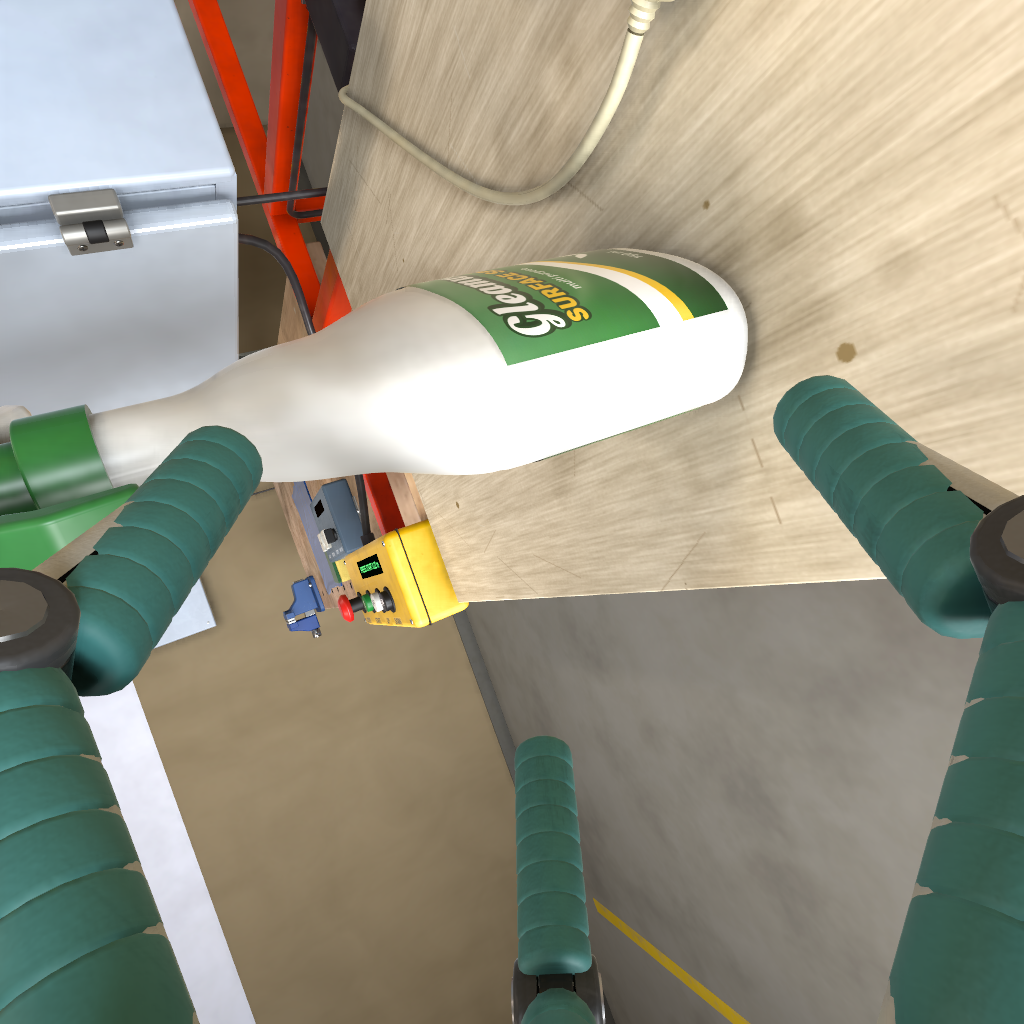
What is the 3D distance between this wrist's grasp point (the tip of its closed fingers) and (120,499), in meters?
0.100

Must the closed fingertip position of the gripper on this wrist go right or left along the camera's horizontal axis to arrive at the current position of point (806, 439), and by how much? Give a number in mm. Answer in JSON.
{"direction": "right", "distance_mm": 41}

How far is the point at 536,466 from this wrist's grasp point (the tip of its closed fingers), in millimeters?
286

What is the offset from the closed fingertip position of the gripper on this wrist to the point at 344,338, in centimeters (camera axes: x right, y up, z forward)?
(-5.6, 6.5, 7.9)

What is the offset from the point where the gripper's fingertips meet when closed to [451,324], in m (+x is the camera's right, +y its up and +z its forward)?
(-0.021, 0.066, 0.069)

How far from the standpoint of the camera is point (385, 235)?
1.678ft

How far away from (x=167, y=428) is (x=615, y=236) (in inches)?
7.69

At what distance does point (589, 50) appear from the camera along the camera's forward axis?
0.261m

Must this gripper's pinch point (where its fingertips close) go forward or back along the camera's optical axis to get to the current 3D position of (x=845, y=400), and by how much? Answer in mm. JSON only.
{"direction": "back", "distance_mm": 32}

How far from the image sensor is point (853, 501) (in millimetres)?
86

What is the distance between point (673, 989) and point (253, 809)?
2130mm

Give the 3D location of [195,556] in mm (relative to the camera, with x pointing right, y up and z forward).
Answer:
(-43, -6, 90)

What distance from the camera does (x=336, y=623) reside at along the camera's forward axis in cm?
356.0

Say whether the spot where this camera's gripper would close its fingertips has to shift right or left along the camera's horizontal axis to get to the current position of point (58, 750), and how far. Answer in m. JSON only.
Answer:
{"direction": "left", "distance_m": 0.045}

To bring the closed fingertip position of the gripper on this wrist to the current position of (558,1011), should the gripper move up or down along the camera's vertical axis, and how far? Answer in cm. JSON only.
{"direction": "down", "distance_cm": 7.5}

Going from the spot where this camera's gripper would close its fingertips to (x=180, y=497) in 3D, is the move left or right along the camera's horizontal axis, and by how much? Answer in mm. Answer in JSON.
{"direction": "left", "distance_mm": 49}

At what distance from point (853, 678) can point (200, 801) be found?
9.964 feet

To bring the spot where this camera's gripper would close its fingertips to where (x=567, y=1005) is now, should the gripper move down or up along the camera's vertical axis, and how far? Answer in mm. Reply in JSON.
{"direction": "down", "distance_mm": 76}

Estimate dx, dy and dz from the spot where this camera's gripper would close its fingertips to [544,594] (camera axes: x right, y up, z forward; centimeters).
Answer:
(2.0, -4.8, 33.4)

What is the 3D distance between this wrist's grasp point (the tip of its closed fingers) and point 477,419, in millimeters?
74
